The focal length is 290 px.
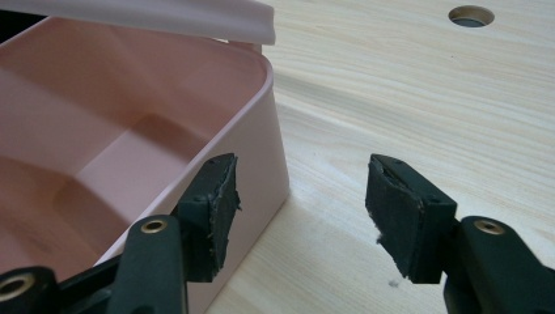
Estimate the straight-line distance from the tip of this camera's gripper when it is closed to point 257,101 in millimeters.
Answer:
45

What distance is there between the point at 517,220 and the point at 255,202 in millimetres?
191

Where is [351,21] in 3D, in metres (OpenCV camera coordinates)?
(0.100, -0.182, 0.381)

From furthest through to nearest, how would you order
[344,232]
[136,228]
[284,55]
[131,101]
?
[284,55] → [131,101] → [344,232] → [136,228]

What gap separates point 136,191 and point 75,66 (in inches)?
4.92

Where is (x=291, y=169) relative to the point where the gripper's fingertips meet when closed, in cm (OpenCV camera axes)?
(0.4, 0.5, 14.9)

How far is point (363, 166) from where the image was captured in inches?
9.89

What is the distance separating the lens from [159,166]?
11.15 inches

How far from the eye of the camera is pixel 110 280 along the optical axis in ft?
0.217

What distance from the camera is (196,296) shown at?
18.4 centimetres

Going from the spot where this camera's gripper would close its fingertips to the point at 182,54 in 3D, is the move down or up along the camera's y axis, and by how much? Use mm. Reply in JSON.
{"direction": "up", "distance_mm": 82}

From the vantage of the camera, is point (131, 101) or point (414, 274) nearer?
point (414, 274)

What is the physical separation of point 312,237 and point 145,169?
17.8 cm

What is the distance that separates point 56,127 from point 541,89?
457 mm

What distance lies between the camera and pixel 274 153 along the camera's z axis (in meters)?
0.182

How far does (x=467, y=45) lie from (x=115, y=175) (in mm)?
408

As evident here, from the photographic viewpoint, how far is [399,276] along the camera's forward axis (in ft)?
0.647

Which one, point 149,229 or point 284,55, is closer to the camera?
point 149,229

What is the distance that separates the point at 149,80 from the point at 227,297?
0.733 feet

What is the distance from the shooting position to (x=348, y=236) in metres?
0.219

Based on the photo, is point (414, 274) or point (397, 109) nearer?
point (414, 274)

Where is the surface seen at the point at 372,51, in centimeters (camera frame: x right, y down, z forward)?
(11.4, -12.5, 33.8)

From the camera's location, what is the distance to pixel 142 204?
10.28 inches

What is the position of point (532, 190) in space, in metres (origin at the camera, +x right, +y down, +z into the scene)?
(0.196, 0.026, 0.217)

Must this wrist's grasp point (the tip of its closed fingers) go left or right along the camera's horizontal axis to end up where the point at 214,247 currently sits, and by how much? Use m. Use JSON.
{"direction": "left", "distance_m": 0.025}

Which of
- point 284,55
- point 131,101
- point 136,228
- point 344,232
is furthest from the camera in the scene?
point 284,55

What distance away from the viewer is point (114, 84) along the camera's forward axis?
0.939 feet
